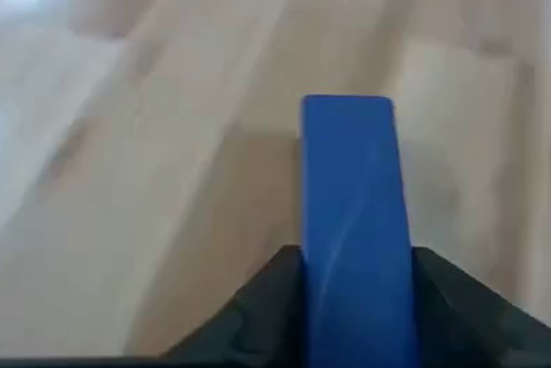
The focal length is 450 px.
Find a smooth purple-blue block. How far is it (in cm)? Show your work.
Location: (350, 245)
Edge pixels: (303, 256), (411, 253)
Apparent span = sqrt((411 - 303)^2 + (256 - 253)^2) = 108 px
Physical span ≈ 2.3 cm
Distance = focal length * physical span / apparent span = 450 * 2.3 / 108 = 9.6 cm
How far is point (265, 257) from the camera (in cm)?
10.8
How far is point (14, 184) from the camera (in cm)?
11.4
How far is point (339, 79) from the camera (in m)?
0.132
